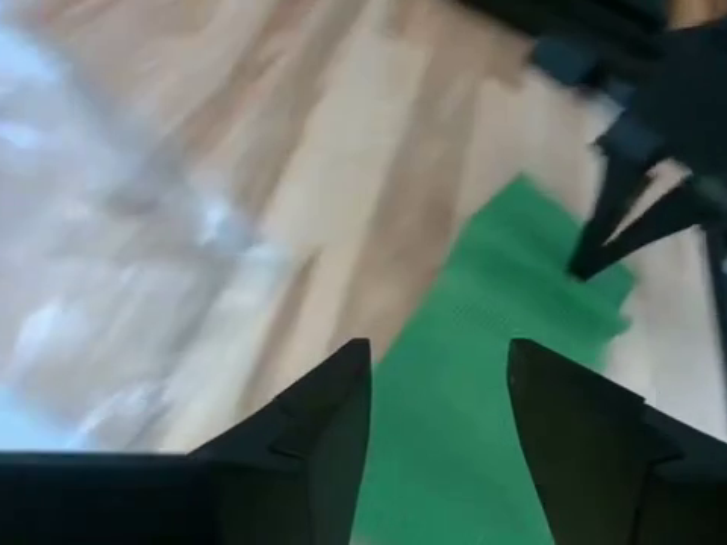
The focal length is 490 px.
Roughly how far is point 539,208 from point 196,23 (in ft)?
0.797

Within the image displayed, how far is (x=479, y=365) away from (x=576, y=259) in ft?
0.278

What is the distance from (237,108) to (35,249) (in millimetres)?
127

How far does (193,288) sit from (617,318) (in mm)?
234

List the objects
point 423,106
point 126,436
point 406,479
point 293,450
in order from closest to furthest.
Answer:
point 293,450
point 126,436
point 406,479
point 423,106

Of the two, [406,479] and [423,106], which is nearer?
[406,479]

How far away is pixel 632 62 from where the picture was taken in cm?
41.4

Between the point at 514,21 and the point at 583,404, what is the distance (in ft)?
1.391

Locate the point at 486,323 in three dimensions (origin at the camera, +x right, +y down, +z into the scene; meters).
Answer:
(0.065, 0.027, 0.254)

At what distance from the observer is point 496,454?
21.9 centimetres

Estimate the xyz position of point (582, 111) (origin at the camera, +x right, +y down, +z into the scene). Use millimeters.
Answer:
(176, -129, 387)

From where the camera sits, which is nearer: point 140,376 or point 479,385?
point 140,376

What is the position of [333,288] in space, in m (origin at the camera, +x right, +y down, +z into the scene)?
(-0.014, 0.008, 0.239)

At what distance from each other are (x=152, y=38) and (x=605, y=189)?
266 millimetres

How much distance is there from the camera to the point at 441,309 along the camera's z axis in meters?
0.250

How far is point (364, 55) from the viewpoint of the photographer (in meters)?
0.339

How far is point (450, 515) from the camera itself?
0.199 m

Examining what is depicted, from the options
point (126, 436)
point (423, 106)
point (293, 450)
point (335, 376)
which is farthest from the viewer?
point (423, 106)

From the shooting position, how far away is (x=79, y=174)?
23.0 cm

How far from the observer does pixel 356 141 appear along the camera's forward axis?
294 millimetres

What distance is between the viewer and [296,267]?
0.238m

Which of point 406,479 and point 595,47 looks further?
point 595,47

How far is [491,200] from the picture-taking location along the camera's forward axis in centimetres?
30.0
